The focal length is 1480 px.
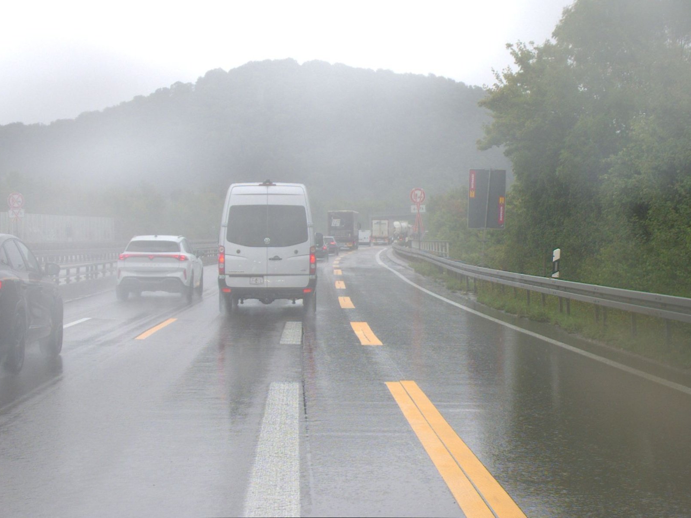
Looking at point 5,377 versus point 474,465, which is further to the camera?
point 5,377

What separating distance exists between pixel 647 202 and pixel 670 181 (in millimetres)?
4149

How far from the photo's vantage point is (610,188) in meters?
44.9

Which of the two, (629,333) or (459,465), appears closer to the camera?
(459,465)

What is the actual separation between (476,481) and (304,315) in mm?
19261

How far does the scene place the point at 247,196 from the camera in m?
28.7

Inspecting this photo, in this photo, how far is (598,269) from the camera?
39954 millimetres

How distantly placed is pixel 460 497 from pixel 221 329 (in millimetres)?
20136

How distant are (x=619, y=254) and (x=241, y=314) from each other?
12.4m

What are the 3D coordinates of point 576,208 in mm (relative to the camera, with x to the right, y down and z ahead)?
(7884, -1702, 50662)

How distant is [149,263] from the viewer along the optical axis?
34481 millimetres

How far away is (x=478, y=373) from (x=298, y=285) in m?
40.9

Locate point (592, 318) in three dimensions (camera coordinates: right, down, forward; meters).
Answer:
(4.22, 1.02, 25.40)

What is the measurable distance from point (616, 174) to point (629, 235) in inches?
219

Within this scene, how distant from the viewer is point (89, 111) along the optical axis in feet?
221

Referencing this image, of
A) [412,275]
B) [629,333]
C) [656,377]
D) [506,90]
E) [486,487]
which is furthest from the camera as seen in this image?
[412,275]

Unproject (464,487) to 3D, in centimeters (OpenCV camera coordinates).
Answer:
(72, 137, 894)

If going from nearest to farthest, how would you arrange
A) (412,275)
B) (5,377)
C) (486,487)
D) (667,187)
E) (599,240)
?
(486,487) < (5,377) < (667,187) < (599,240) < (412,275)

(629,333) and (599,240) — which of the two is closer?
(629,333)

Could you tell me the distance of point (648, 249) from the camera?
3682cm

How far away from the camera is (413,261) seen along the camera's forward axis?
227ft

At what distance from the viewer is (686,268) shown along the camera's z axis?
1270 inches

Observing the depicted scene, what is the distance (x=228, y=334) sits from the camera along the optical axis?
28583 millimetres
